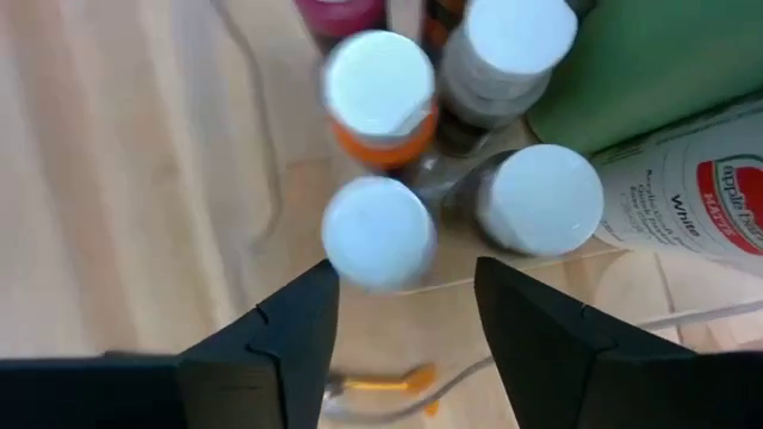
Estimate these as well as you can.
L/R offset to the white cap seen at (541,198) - 1 inch right
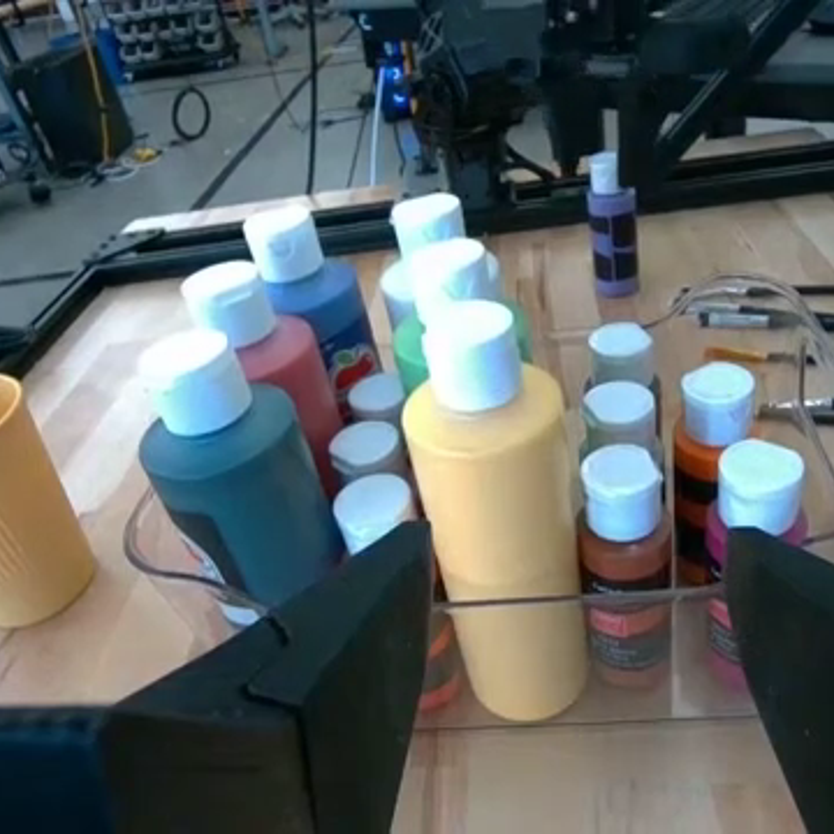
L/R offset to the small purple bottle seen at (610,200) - 2 inches right
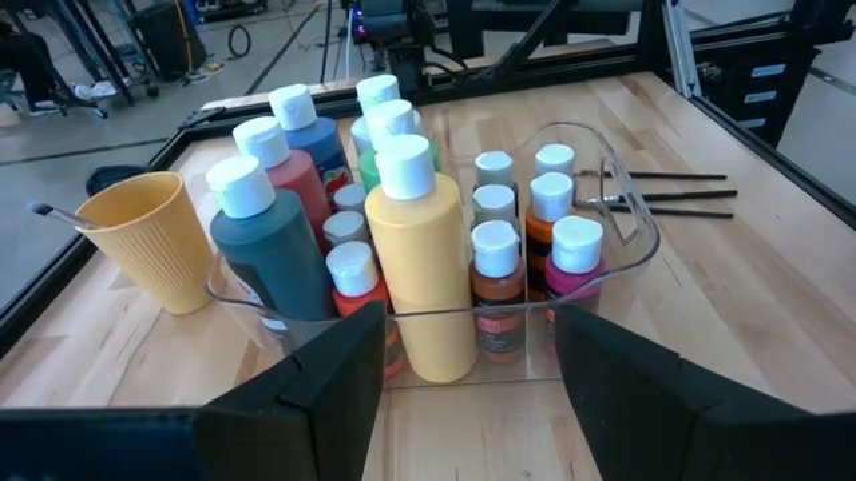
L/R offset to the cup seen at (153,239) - 9 inches left
